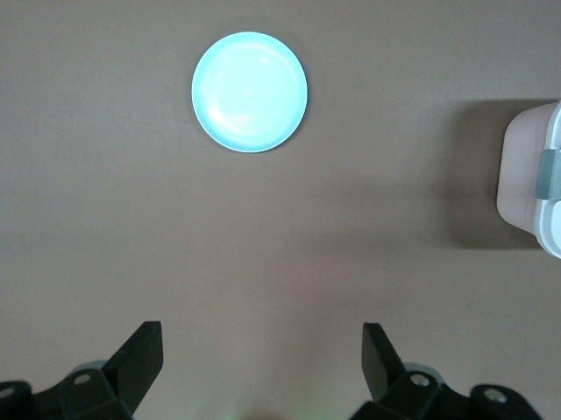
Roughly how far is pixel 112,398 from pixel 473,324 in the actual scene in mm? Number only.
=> 702
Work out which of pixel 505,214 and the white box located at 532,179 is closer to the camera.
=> white box located at 532,179
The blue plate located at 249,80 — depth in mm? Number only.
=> 552
